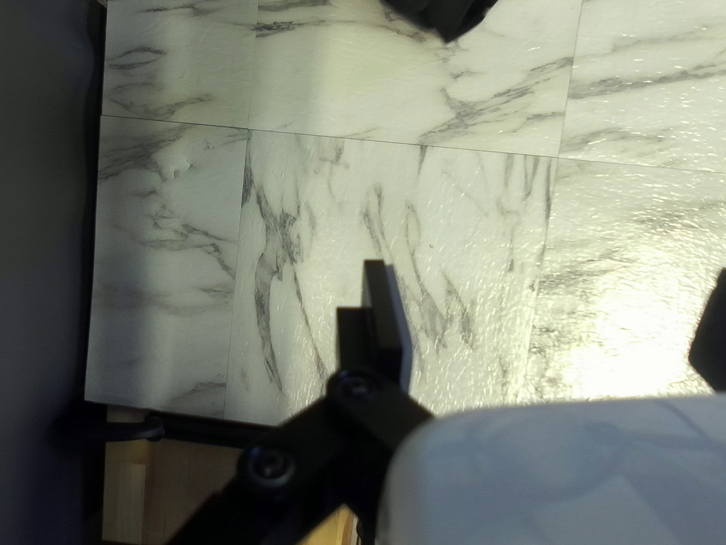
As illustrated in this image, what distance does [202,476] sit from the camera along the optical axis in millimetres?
592

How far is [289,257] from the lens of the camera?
1.846 feet

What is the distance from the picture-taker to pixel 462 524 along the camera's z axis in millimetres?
64

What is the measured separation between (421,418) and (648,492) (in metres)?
0.036

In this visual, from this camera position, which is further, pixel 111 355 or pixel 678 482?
pixel 111 355

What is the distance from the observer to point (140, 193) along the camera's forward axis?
0.557 meters

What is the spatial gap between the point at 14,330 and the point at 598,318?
0.561 meters

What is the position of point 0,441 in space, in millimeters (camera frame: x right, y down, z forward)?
(-335, 156, 474)

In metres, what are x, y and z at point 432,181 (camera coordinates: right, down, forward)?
(0.069, -0.090, 0.554)

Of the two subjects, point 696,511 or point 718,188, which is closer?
point 696,511

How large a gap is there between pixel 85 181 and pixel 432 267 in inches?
14.67

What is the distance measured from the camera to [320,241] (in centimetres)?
56.1

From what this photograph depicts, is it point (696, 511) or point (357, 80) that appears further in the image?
point (357, 80)

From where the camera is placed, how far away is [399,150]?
552 millimetres

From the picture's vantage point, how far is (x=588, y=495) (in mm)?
66

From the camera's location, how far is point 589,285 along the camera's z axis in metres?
0.562

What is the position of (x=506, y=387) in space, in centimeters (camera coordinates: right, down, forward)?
(14.6, 11.8, 57.3)

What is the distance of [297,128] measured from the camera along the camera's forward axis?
1.806ft

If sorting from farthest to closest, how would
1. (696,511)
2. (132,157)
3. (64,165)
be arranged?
(132,157)
(64,165)
(696,511)

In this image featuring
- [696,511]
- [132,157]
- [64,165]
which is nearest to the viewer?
[696,511]

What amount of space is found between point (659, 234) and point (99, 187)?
567mm

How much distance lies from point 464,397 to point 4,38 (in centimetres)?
53.1

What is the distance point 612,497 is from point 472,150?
1.682ft
